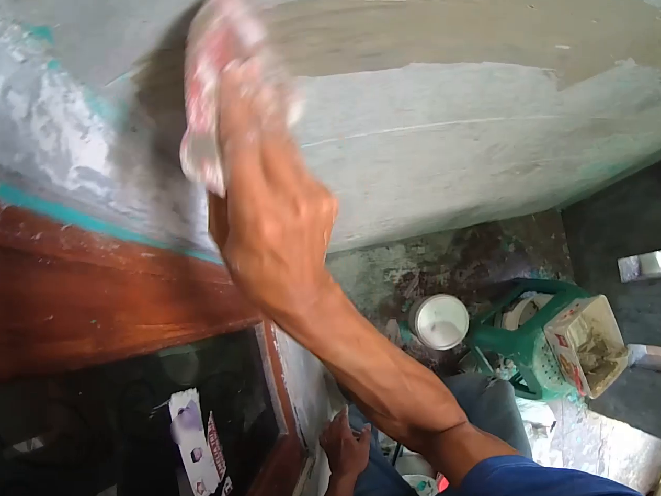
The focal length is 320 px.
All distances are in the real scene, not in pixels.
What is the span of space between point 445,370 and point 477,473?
1.022 m

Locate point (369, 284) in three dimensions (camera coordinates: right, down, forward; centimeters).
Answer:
(14.8, 14.2, 123.8)

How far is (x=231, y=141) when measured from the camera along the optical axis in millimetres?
165

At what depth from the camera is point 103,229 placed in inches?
9.07

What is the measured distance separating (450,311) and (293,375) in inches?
22.00

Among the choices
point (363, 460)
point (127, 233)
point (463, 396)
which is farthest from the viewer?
point (463, 396)

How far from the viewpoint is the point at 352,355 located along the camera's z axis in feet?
0.837

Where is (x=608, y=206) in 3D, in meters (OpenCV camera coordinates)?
(1.092, -0.176, 0.922)

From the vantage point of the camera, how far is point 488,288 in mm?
1180

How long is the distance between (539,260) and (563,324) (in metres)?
0.689

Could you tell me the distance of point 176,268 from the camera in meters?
0.346

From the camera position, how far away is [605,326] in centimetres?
60.6

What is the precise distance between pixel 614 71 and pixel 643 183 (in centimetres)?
92.5

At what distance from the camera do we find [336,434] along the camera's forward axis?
24.97 inches

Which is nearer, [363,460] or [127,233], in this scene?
[127,233]

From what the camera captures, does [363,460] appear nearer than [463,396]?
Yes

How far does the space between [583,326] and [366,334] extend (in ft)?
2.660

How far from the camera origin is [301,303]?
0.758 feet

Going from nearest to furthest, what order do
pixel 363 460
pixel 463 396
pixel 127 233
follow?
pixel 127 233 → pixel 363 460 → pixel 463 396

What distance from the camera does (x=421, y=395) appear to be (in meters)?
0.284

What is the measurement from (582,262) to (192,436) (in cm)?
149.8

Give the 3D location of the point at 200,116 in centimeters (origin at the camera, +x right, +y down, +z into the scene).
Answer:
(-7.1, -6.9, 15.3)
